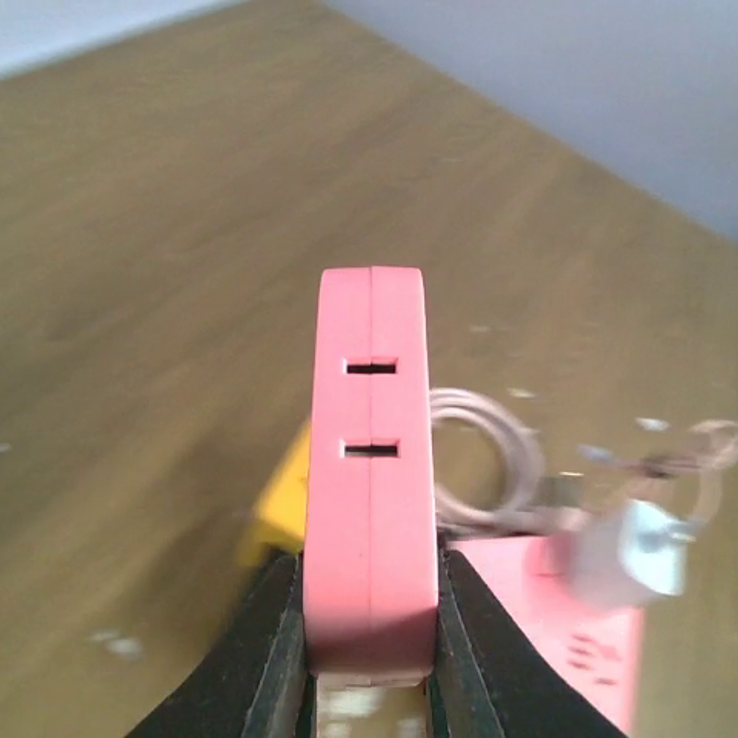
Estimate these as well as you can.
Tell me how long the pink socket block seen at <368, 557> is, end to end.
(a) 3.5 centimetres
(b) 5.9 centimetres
(b) 5.9 centimetres
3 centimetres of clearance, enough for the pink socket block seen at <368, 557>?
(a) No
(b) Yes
(b) Yes
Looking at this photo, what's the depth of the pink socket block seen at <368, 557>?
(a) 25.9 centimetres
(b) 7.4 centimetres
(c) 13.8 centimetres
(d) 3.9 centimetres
(b) 7.4 centimetres
